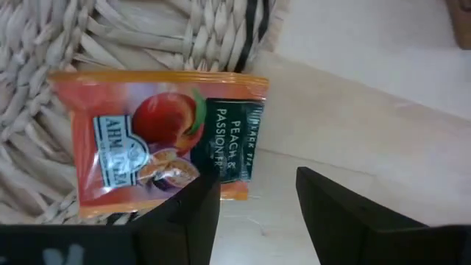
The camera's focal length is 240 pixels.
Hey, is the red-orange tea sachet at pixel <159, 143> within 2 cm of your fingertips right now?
Nope.

